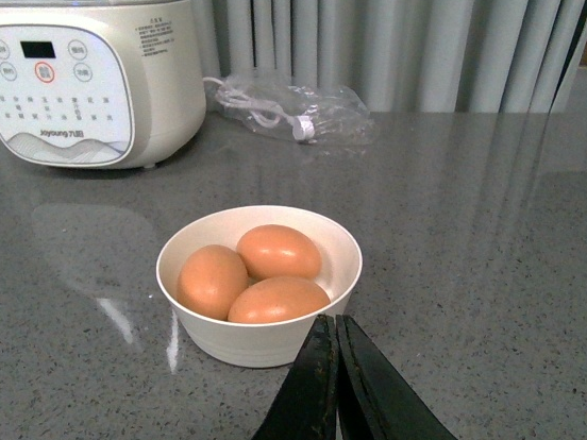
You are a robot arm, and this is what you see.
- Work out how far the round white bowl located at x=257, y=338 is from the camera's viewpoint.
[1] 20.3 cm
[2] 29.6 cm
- 1
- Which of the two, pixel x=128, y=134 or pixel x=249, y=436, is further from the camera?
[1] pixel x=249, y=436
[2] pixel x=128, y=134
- 2
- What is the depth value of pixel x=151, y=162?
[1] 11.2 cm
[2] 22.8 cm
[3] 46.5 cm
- 3
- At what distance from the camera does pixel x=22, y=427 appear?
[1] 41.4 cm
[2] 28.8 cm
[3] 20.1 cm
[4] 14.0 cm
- 3
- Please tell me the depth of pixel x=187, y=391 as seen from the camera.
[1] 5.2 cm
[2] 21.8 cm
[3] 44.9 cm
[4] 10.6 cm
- 2
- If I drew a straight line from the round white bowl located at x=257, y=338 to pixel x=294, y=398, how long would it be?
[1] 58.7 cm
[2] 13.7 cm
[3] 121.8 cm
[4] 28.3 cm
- 2
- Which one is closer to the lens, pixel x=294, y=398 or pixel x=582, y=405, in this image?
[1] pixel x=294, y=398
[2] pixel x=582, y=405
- 1
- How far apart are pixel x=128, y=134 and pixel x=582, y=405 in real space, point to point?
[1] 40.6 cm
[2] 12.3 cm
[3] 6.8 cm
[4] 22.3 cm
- 1
